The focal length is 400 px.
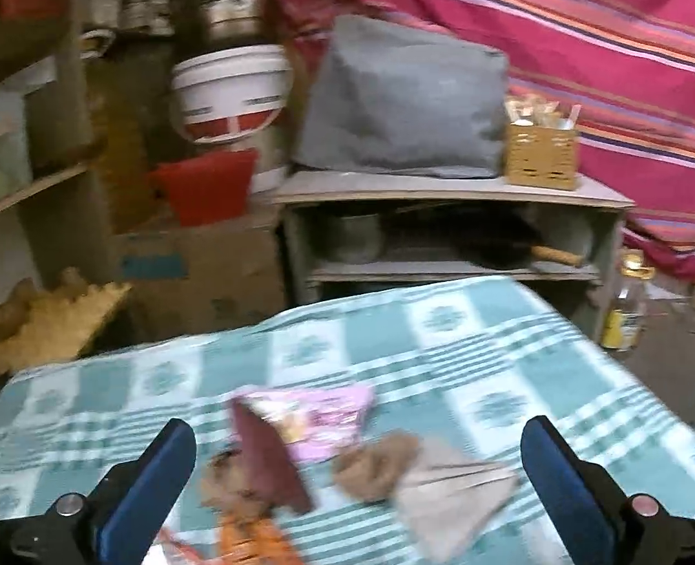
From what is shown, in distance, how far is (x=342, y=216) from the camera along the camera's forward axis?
888 millimetres

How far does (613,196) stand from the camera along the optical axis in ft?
2.389

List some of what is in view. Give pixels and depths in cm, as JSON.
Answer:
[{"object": "pink wrapper", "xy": [324, 416], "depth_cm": 31.6}, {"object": "wicker box", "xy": [539, 152], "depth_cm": 72.4}, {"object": "green checked table", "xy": [485, 339], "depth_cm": 40.9}, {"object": "beige paper", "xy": [453, 500], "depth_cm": 22.2}, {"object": "grey bag", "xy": [408, 99], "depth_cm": 76.4}]

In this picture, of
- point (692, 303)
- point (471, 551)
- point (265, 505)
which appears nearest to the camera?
point (471, 551)

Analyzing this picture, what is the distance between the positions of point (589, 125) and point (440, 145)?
0.553 meters

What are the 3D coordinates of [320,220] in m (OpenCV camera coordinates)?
(-0.062, -0.142, 0.913)

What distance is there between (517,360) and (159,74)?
1083 mm

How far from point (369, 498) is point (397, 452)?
0.117 feet

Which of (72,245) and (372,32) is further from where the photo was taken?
(372,32)

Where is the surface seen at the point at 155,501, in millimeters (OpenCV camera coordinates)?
(-46, 50, 75)

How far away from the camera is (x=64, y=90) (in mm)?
551

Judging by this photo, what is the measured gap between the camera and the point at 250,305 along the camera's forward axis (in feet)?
2.435

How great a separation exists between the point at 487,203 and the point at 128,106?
94.0cm

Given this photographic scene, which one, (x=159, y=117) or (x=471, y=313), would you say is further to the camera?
(x=159, y=117)

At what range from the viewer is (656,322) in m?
1.203

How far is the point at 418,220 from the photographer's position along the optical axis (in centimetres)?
109.9

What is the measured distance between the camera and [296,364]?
0.399 meters

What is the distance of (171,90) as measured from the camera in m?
0.895
